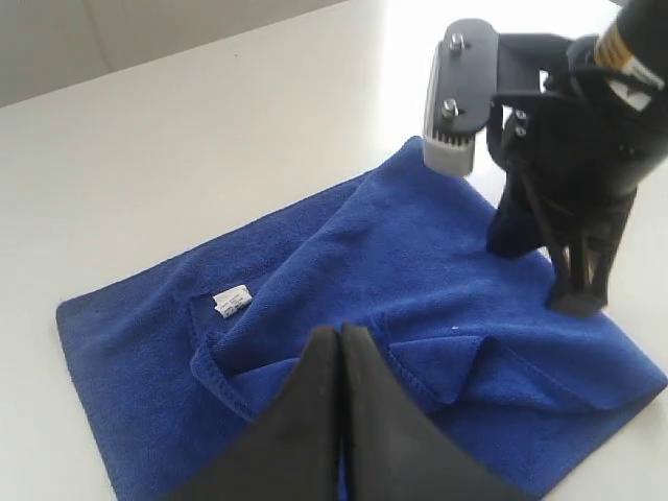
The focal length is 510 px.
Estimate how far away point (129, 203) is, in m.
0.471
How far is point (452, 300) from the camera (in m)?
0.399
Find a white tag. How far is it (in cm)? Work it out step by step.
Location: (232, 300)
Edges: (215, 309), (248, 293)
Size in pixels = √((248 - 215)² + (309 - 293)²) = 37 px
Real size ≈ 2.8 cm
Distance from the camera = focal length · real size / size in pixels = 510 · 2.8 / 37 = 38.6 cm
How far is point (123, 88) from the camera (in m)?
0.596
